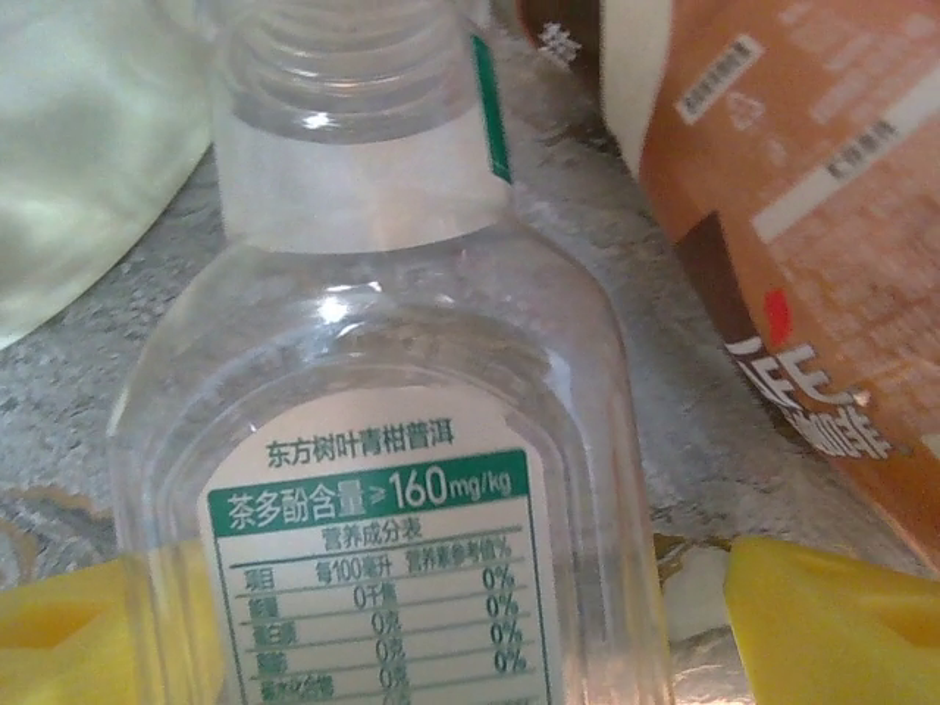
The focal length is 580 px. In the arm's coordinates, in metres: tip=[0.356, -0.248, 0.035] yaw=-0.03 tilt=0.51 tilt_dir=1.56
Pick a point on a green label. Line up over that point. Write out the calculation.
Green label: pixel (485, 59)
Going straight down, the gripper lands at: (486, 543)
Gap right in the picture ≈ 0.001 m
Gap up in the picture ≈ 0.092 m
Picture right, in the arm's axes = (cos(yaw), sin(yaw)) = (cos(-0.03), sin(-0.03)) = (1.000, -0.030)
Picture up, in the arm's axes = (-sin(yaw), cos(yaw)) = (0.030, 1.000)
Move = gap right · picture right + gap up · picture up = 0.001 · (1.000, -0.030) + 0.092 · (0.030, 1.000) = (0.004, 0.092) m
Goal = tip + move = (0.356, -0.248) + (0.004, 0.092) = (0.360, -0.156) m
Distance to move = √(0.004² + 0.092²) = 0.092 m
Lined up before moving (within 0.02 m)? 0.092 ≥ 0.02, so no
